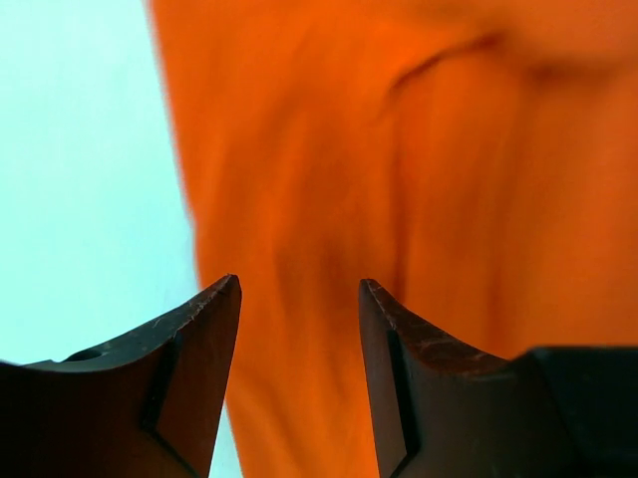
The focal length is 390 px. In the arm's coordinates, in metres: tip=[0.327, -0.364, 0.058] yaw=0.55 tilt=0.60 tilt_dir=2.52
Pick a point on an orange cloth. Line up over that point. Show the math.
Orange cloth: pixel (362, 139)
Spot straight below the gripper: (318, 257)
Error right in the picture: about 0.018 m
Error up in the picture: about 0.051 m
Picture right, in the arm's axes = (cos(yaw), sin(yaw)) = (cos(0.55), sin(0.55)) = (0.853, 0.523)
Picture up, in the arm's axes = (-sin(yaw), cos(yaw)) = (-0.523, 0.853)
Move = error right * picture right + error up * picture up = 0.018 * (0.853, 0.523) + 0.051 * (-0.523, 0.853) = (-0.011, 0.053) m
Target = tip + move = (0.327, -0.364) + (-0.011, 0.053) = (0.316, -0.311) m
Distance to move = sqrt((-0.011)^2 + 0.053^2) = 0.054 m
Already lined up (within 0.02 m)? 0.054 >= 0.02, so no
